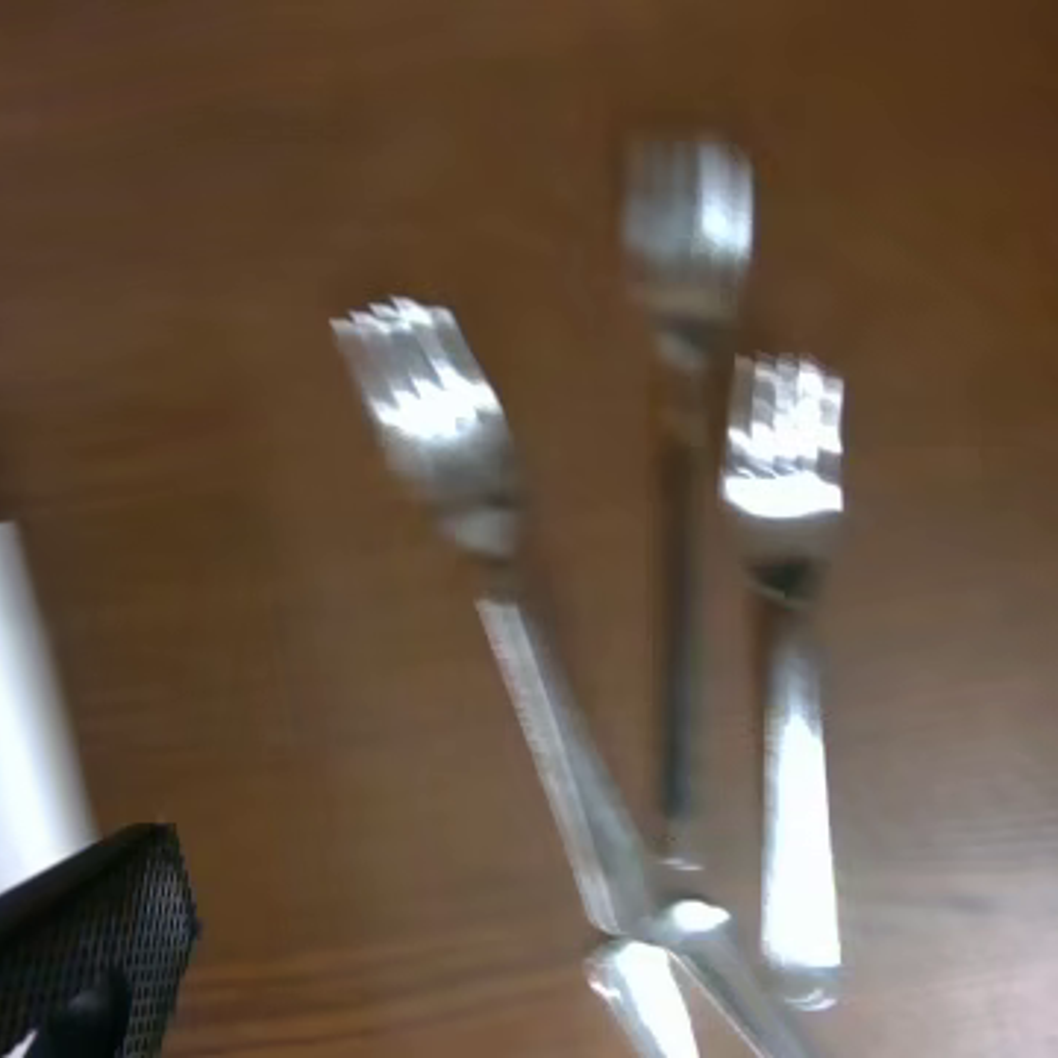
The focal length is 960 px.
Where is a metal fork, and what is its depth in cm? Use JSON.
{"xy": [686, 180], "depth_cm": 26.9}
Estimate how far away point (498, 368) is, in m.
0.27
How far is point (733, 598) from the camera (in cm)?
27.8
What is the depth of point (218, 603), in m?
0.27
